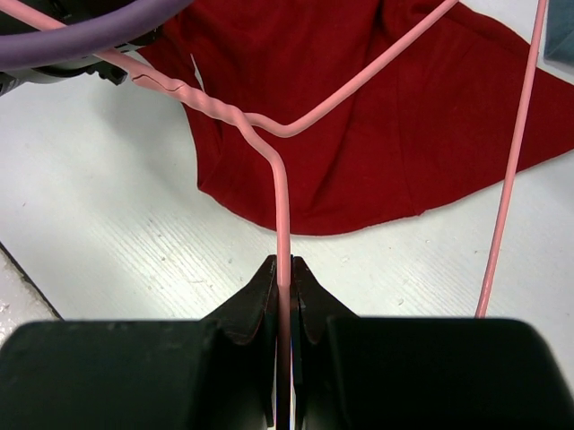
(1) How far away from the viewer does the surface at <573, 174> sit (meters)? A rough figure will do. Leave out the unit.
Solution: 0.26
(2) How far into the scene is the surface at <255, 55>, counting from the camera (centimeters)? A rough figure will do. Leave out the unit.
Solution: 29
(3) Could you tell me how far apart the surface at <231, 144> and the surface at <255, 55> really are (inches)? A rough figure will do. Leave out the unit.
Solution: 3
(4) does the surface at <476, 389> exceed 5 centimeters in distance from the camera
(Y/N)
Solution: N
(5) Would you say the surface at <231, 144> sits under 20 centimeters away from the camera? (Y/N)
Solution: N
